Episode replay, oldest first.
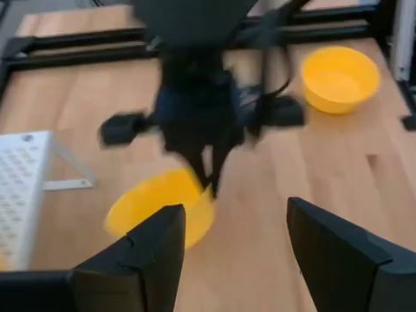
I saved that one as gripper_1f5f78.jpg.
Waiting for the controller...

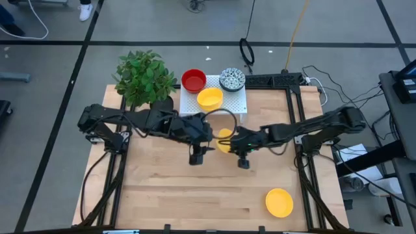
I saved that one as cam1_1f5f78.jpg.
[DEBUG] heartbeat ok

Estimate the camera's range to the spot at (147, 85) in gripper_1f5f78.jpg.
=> 52.9 cm
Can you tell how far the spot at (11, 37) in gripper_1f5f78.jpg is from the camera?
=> 58.5 cm
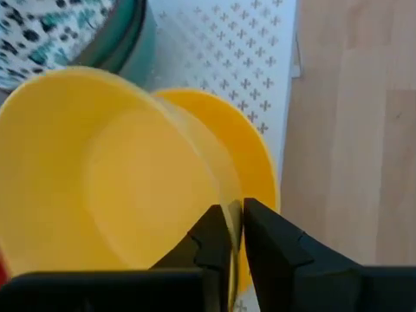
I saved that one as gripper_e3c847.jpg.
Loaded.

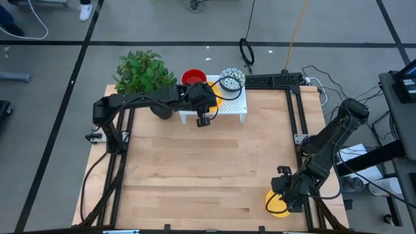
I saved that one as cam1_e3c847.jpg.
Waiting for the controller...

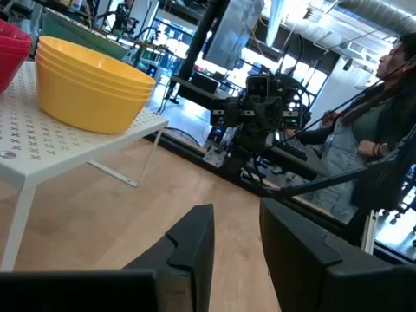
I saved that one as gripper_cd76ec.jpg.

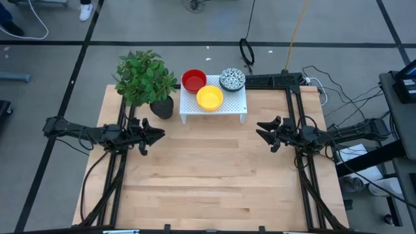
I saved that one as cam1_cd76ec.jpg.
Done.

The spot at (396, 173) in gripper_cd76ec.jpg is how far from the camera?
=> 67.7 cm
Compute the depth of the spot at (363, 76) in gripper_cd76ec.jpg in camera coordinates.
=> 389.9 cm
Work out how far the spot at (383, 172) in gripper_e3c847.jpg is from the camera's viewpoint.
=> 27.6 cm
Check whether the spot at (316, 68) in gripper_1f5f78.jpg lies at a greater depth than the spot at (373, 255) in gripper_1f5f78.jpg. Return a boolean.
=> true
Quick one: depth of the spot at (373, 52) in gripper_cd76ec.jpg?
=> 381.2 cm
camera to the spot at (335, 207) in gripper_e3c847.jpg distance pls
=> 28.5 cm
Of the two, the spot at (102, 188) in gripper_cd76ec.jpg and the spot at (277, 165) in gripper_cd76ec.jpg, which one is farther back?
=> the spot at (277, 165) in gripper_cd76ec.jpg
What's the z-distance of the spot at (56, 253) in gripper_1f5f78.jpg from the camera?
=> 39.0 cm
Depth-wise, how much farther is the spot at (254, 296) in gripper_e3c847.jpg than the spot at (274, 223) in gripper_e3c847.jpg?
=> 8.5 cm
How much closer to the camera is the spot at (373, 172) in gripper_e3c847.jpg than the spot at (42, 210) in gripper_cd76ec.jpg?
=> 7.7 cm
